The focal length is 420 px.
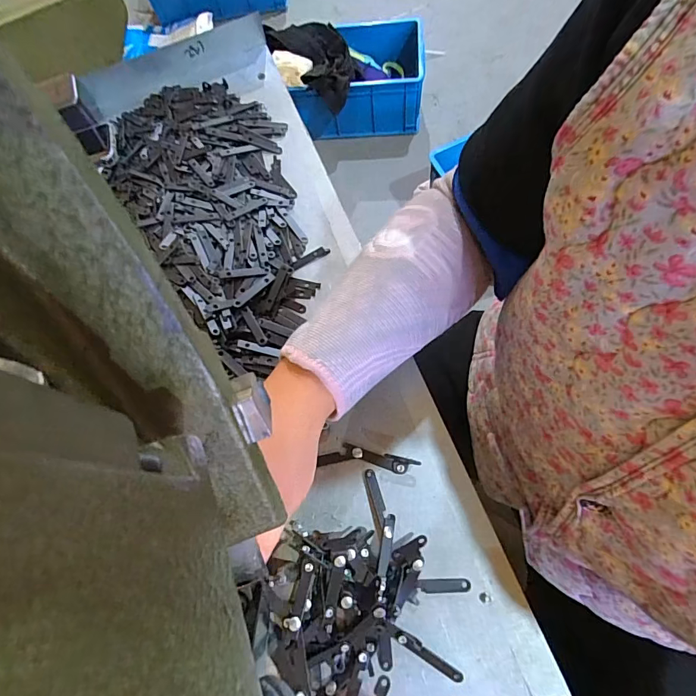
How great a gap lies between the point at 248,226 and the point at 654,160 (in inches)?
13.91

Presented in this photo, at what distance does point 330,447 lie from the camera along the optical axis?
357 mm

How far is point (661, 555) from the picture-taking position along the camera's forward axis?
0.767 feet

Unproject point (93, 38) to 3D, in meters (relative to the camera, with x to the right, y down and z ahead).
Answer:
(-0.805, -0.978, 1.335)

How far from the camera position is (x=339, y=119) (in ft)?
4.81

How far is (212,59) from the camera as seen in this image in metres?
0.54

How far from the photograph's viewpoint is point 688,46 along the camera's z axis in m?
0.16

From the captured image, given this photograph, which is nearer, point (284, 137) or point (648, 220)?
point (648, 220)

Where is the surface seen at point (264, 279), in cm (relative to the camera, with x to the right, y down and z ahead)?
(-8.2, -6.6, 41.2)

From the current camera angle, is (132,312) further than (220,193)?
No

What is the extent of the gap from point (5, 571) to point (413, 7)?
229.3 cm

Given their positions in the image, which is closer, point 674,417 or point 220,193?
point 674,417

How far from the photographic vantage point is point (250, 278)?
0.41 metres

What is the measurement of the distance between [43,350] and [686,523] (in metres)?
0.28

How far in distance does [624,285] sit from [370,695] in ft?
1.01

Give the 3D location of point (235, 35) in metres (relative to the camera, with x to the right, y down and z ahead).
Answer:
(-0.143, -0.396, 0.536)

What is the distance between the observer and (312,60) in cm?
137.8

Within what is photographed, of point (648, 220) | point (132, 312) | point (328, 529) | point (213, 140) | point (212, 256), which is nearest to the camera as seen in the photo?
point (132, 312)

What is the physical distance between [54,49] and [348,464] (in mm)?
1671

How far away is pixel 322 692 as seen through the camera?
29.4cm

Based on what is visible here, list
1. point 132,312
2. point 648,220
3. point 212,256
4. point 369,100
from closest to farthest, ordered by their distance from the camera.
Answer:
point 132,312, point 648,220, point 212,256, point 369,100

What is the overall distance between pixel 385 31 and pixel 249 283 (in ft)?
4.81

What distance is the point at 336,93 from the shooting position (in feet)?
4.50
